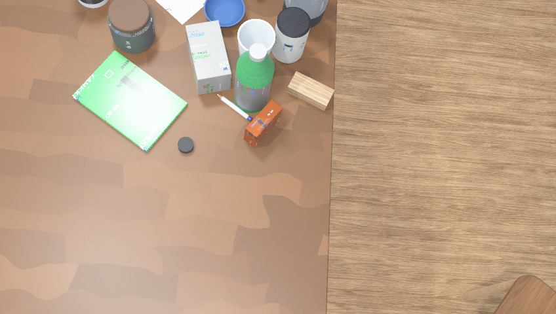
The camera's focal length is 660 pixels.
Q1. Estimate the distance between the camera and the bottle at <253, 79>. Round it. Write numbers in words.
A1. One hundred eighteen centimetres

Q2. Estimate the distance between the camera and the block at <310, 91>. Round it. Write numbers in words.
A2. One hundred thirty-two centimetres

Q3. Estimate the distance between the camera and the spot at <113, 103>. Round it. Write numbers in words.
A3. One hundred twenty-nine centimetres

